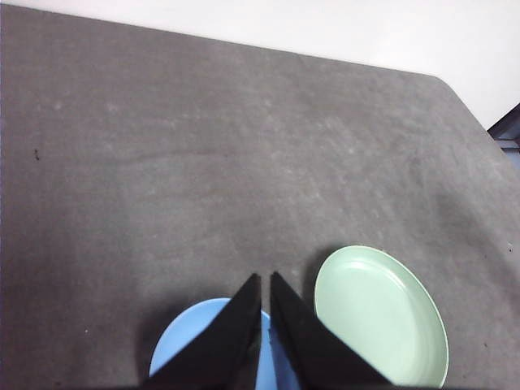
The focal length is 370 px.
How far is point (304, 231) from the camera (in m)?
0.53
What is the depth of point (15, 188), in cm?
38.9
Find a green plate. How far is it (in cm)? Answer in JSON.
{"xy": [370, 301], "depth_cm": 49.4}
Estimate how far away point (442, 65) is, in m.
1.03
